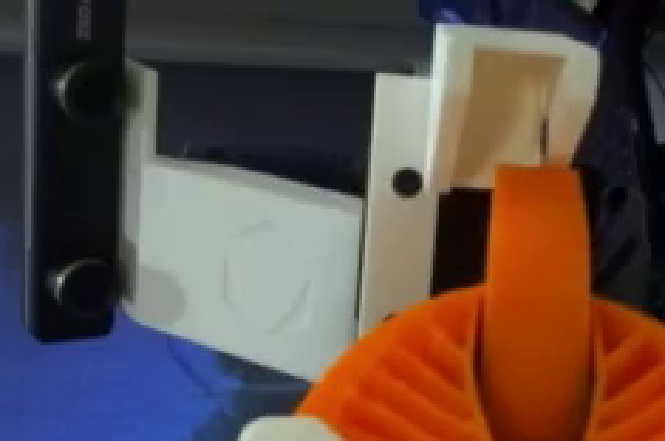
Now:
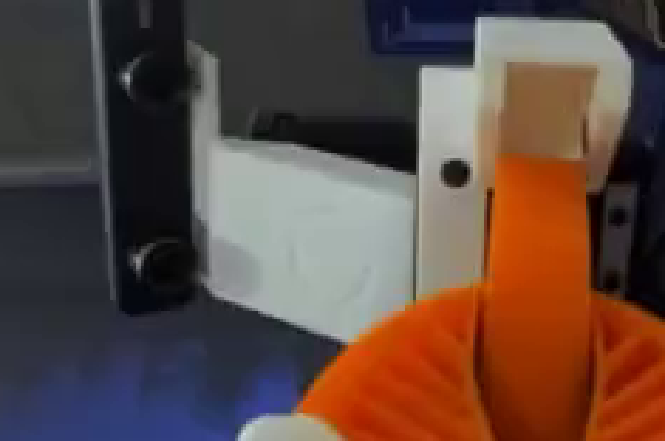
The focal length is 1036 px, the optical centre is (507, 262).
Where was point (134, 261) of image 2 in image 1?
[54, 281]
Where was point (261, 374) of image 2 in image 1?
hidden
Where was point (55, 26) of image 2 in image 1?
out of view
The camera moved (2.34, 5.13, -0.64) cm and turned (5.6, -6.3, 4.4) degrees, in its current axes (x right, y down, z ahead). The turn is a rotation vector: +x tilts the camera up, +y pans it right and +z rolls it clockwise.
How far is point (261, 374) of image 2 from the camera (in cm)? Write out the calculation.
Match in image 1: hidden, so can't triangulate
Depth by eye ≈ 265.3 cm
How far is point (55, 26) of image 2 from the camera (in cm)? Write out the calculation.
Match in image 1: out of view, so can't triangulate
Depth by eye ≈ 298.6 cm
